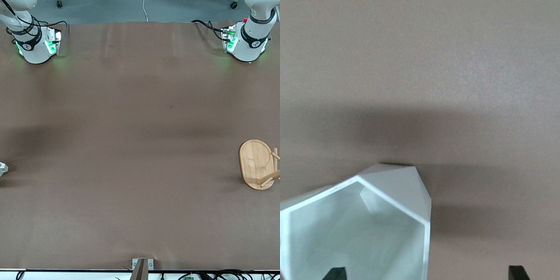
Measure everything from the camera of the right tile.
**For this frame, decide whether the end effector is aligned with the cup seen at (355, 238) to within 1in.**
no

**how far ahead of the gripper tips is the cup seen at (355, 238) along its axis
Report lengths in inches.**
2.3in

